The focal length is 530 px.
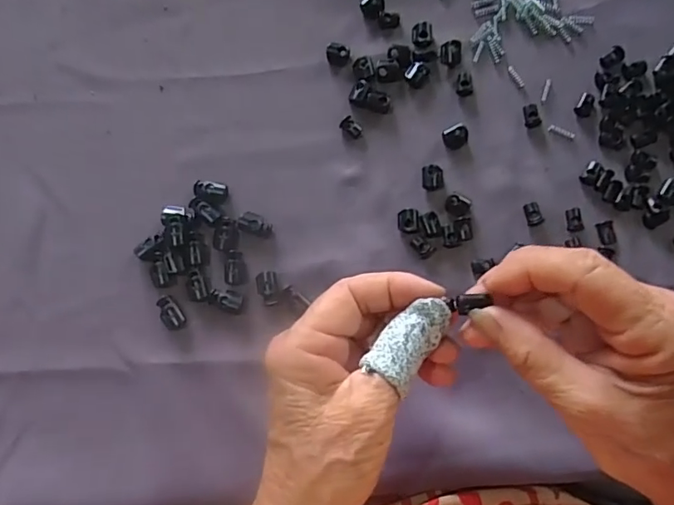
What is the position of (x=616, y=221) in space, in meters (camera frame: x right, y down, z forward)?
(0.171, -0.019, 0.323)

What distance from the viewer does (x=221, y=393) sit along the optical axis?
319 millimetres

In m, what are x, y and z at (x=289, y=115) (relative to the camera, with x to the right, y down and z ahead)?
(-0.031, -0.089, 0.343)

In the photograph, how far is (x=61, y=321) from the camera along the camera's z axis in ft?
1.051

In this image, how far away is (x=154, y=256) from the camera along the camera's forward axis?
32.5cm

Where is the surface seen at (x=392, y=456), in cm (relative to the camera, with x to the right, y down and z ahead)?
(3.1, 11.3, 29.4)

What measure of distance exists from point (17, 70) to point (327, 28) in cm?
20.6

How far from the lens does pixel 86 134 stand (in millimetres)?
341

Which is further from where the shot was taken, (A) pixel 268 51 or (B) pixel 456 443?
(A) pixel 268 51

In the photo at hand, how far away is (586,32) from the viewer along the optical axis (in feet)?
1.125

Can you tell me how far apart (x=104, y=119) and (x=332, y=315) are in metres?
0.218

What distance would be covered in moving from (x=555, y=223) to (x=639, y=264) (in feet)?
0.180

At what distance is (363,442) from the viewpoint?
0.215 m

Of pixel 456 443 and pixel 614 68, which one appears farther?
pixel 614 68

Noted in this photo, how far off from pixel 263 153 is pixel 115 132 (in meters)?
0.097

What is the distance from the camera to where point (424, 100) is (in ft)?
1.121

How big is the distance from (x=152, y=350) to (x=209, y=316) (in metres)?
0.040

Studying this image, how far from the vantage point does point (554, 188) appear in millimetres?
329

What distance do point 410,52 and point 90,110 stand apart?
21.2 cm

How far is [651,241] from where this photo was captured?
32.3 centimetres

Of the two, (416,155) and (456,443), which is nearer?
(456,443)
